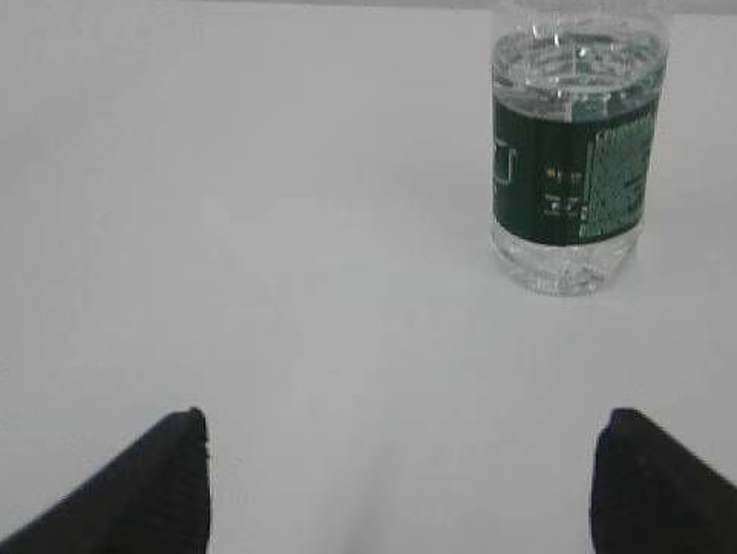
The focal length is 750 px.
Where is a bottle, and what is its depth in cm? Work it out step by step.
Pixel: (579, 17)
Opposite edges: (494, 117), (655, 117)
Size in pixels = 655 - 494 = 161 px
Actual size ≈ 5.5 cm
Distance = focal length · actual size / size in pixels = 750 · 5.5 / 161 = 25.6 cm
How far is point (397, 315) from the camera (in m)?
0.30
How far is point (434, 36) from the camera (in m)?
0.50
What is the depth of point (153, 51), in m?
0.51
